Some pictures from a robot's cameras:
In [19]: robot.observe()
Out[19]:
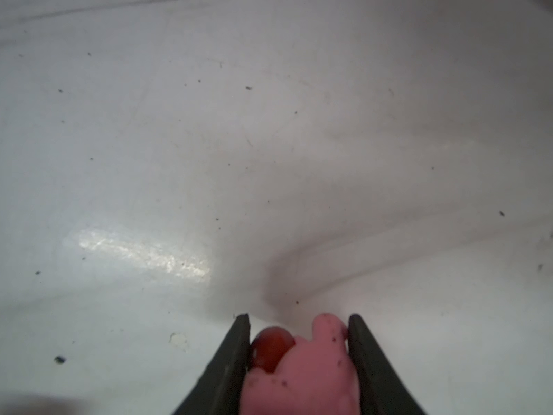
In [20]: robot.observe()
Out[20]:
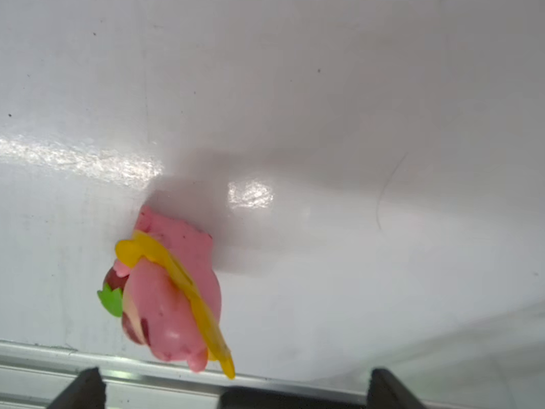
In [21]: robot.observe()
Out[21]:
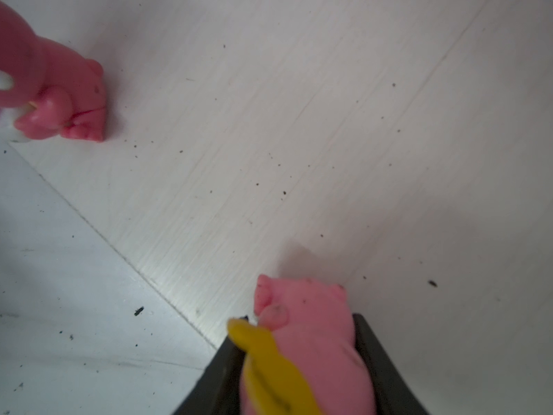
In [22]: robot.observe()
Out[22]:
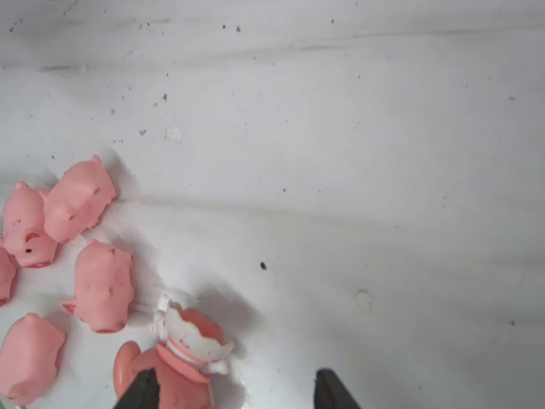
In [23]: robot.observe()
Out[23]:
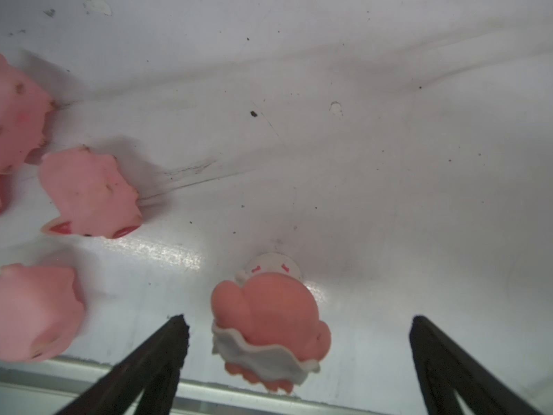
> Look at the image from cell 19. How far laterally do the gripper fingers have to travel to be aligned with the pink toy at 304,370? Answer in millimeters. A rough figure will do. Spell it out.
three millimetres right
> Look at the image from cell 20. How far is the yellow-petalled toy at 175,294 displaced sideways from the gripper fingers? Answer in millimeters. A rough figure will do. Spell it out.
seventeen millimetres left
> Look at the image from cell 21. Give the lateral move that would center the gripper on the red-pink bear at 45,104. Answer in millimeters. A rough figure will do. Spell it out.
ninety-four millimetres left
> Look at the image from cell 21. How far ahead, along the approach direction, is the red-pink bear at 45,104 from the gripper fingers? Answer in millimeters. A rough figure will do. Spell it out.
thirty-three millimetres
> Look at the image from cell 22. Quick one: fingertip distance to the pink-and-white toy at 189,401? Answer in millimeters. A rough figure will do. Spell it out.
sixty-nine millimetres
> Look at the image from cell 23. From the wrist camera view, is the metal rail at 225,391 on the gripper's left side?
yep
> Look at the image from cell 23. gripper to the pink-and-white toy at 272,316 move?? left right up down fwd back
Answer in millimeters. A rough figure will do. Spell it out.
nine millimetres left, four millimetres up and two millimetres forward
